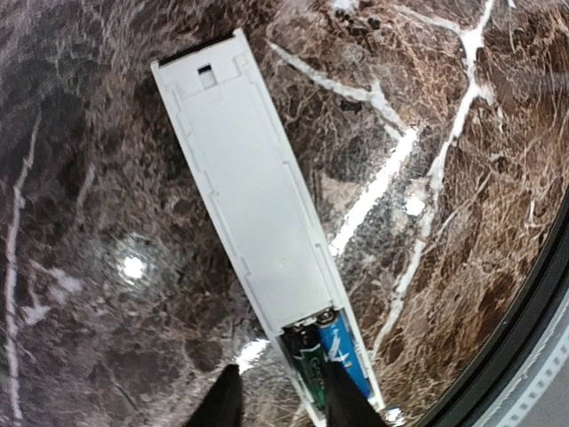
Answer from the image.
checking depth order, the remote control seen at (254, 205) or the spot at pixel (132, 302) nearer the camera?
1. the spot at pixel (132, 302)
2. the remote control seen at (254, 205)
2. the remote control seen at (254, 205)
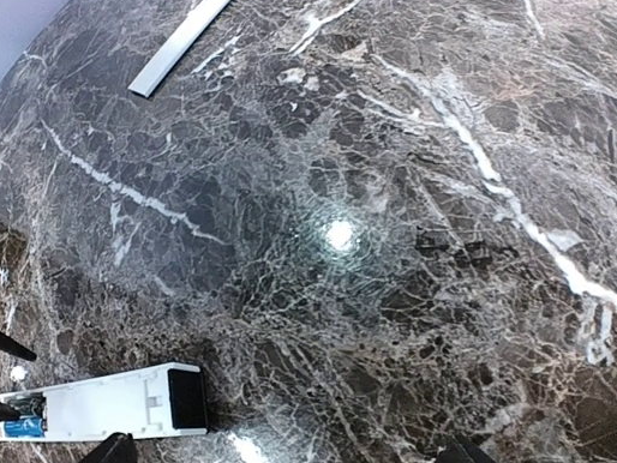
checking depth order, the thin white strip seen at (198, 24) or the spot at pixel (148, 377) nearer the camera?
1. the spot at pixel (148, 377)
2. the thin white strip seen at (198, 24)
1. the spot at pixel (148, 377)
